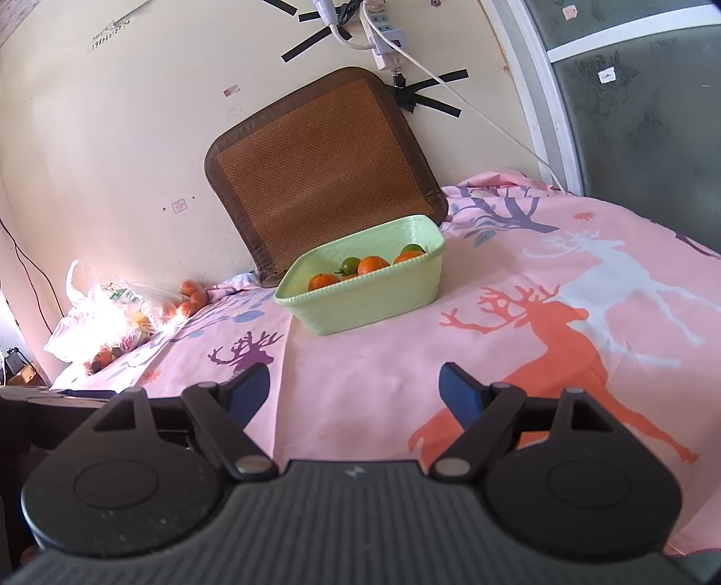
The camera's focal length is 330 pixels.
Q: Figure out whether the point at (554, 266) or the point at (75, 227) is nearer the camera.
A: point at (554, 266)
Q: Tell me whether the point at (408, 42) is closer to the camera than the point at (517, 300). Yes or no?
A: No.
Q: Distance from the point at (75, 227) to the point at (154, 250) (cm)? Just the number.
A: 25.8
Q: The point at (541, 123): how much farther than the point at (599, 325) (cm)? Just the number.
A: 33.5
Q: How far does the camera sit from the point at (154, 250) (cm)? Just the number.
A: 64.1
